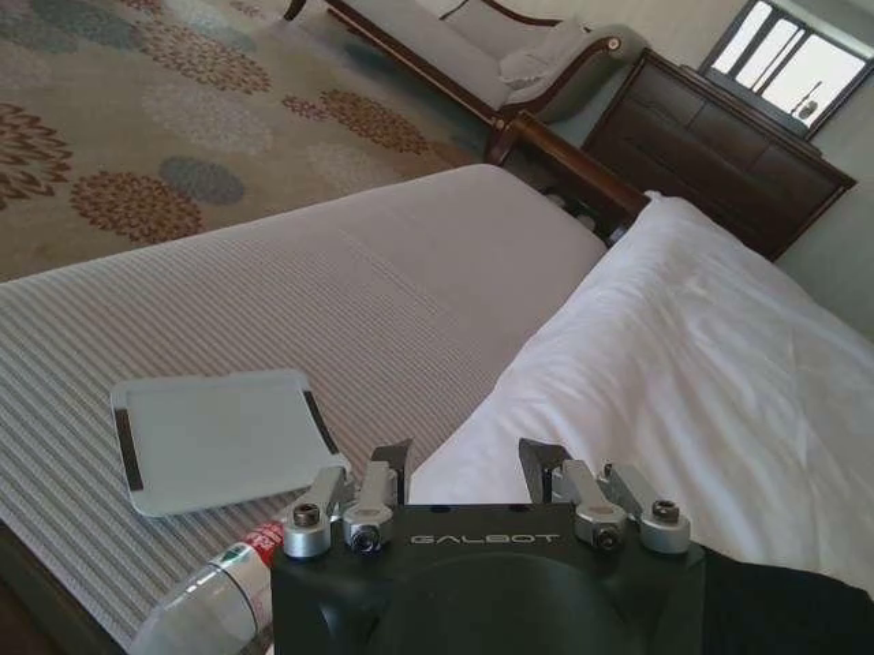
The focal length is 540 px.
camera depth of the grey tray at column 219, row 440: 49.7 centimetres
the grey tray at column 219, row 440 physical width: 18.8 centimetres
